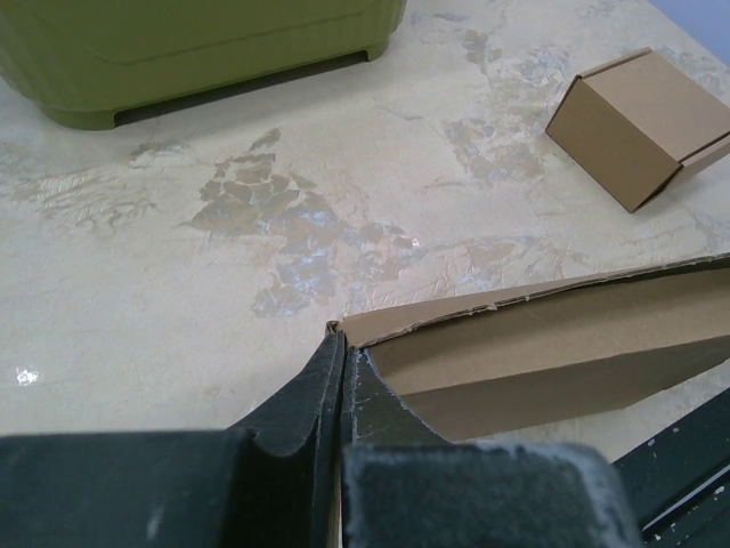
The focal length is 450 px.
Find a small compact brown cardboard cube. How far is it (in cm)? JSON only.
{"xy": [634, 120], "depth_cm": 34.8}
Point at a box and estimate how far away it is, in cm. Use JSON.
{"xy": [491, 362], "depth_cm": 15.6}
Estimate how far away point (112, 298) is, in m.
0.29
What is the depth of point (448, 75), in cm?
44.1
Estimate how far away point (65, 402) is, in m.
0.25
